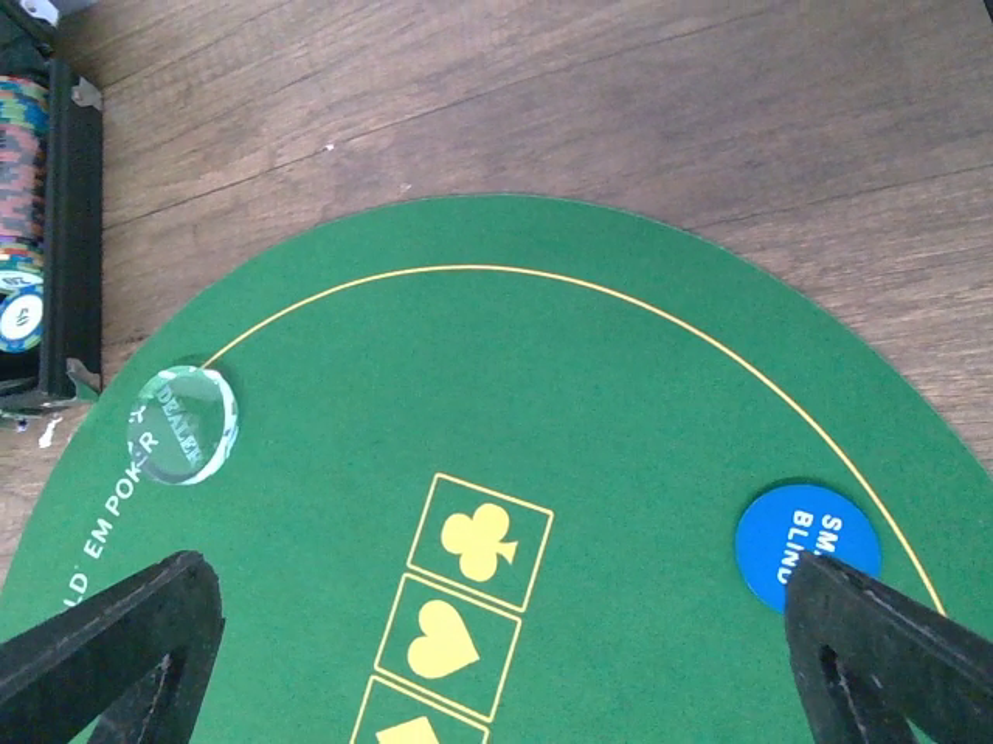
Operator: What forward advance puts the fingertips level with the blue-rimmed chip near (22, 310)?
Robot: 23.7 centimetres
Operator: Estimate the left/right move needed to align the gripper with the blue-rimmed chip near (22, 310).
Robot: left: 26.3 centimetres
